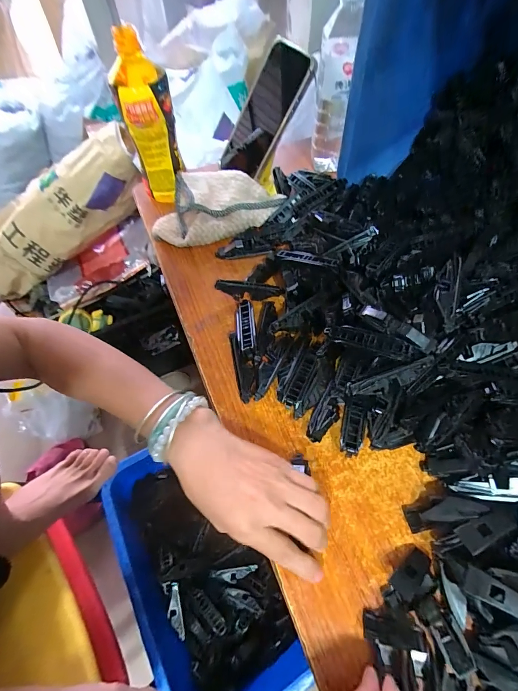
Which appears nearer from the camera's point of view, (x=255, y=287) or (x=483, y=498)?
(x=483, y=498)

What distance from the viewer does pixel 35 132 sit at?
3.321 ft

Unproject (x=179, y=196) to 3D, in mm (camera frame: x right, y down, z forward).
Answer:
(-118, -221, 484)

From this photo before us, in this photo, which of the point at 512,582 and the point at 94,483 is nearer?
the point at 512,582

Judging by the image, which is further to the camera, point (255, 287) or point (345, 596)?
point (255, 287)

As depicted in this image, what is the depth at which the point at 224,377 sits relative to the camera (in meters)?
0.35

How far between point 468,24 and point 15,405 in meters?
1.11

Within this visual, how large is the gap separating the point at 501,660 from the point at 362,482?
0.13 m

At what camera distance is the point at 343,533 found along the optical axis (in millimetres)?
273

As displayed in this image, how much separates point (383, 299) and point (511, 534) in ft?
0.71

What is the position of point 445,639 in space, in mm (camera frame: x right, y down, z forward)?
(132, 209, 232)

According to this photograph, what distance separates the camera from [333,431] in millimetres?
318

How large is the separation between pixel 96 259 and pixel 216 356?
0.71m

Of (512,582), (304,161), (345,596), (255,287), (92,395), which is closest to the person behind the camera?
(512,582)

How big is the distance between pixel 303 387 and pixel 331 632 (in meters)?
0.19

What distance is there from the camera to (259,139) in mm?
537

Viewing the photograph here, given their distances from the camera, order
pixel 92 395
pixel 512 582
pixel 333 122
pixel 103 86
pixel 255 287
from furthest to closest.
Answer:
pixel 103 86 > pixel 333 122 > pixel 255 287 > pixel 92 395 > pixel 512 582

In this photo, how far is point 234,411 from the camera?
0.33 meters

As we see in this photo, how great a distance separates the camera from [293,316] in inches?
13.57

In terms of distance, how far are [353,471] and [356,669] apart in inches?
5.20

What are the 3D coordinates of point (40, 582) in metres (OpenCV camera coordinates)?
(-0.301, 0.326, 0.449)

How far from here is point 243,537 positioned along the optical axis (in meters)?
0.22

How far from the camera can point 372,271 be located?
1.139 feet
